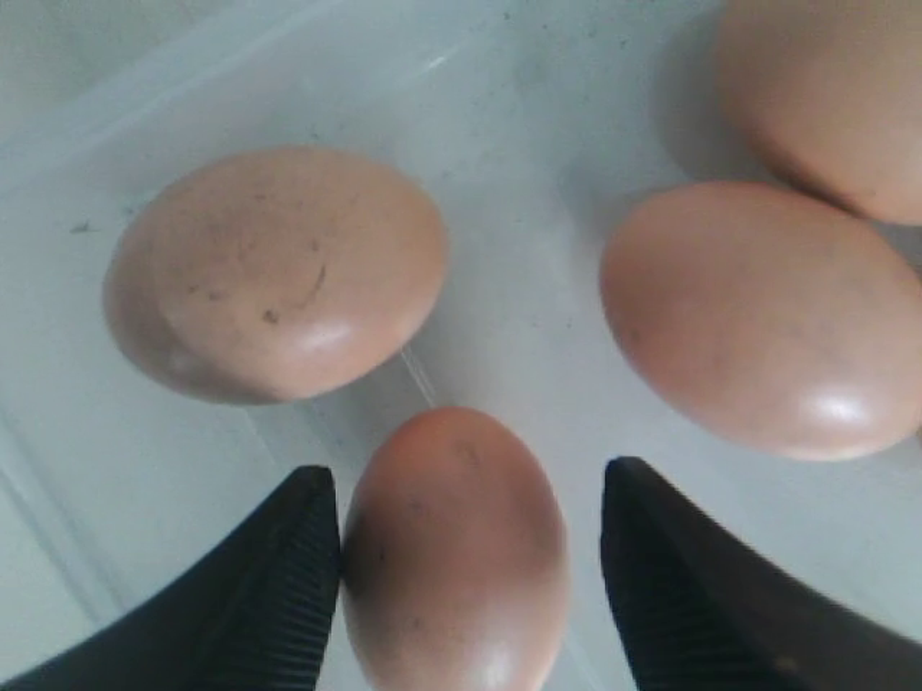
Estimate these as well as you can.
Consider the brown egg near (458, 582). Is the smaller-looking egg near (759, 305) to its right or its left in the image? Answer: right
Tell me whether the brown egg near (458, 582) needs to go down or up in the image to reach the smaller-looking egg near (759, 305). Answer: up
